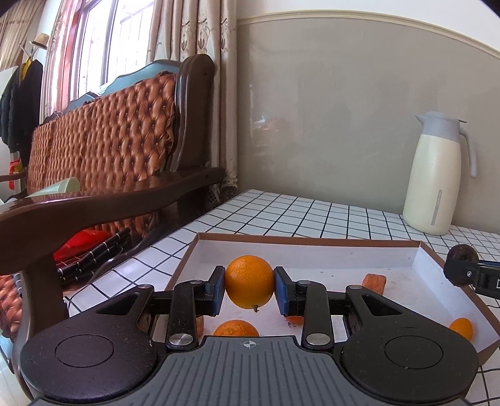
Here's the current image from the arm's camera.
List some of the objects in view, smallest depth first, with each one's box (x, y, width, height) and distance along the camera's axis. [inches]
1. white box with brown rim: [166, 233, 334, 132], 10.3 in
2. white thermos jug: [403, 112, 74, 123], 15.2 in
3. red plastic bag: [53, 229, 59, 33], 20.8 in
4. beige curtain: [148, 0, 89, 205], 21.9 in
5. brown tufted leather sofa: [0, 55, 224, 329], 22.8 in

